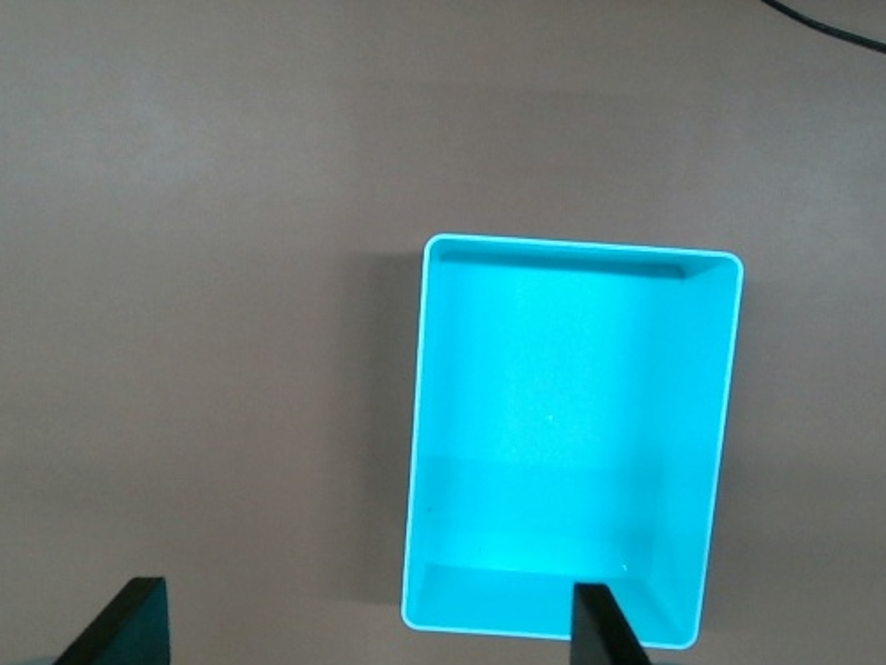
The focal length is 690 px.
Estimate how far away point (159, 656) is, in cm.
14.3
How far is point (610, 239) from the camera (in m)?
0.61
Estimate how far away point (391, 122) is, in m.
0.61
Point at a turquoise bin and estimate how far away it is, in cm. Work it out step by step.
Position in the image: (573, 361)
Opposite edges: (415, 428), (720, 451)
Span in the image = sqrt((720 - 415)**2 + (451 - 428)**2) = 306 px
True span ~ 26.1 cm
Depth = focal length * true span / span in the image = 690 * 26.1 / 306 = 58.9 cm
